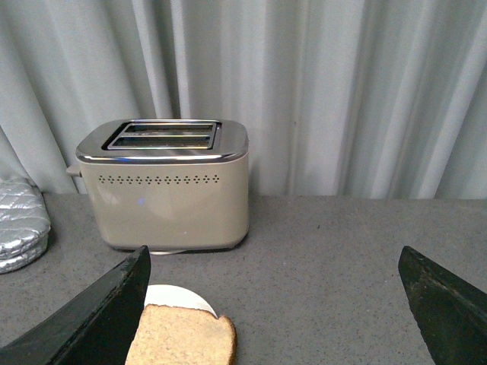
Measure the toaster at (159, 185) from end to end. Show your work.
Physical size ≈ 23.4 cm
Edges: (86, 186), (247, 185)
Size in the image = √((247 − 86)² + (186 − 185)²) = 161 px
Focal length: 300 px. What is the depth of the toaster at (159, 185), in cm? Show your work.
Distance from the camera = focal length × physical size ÷ size in the image = 300 × 23.4 ÷ 161 = 43.6 cm
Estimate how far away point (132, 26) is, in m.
0.52
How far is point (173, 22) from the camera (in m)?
0.51
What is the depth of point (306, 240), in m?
0.53
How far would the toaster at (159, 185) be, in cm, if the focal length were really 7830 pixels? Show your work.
Distance from the camera = focal length × physical size ÷ size in the image = 7830 × 23.4 ÷ 161 = 1138.0 cm
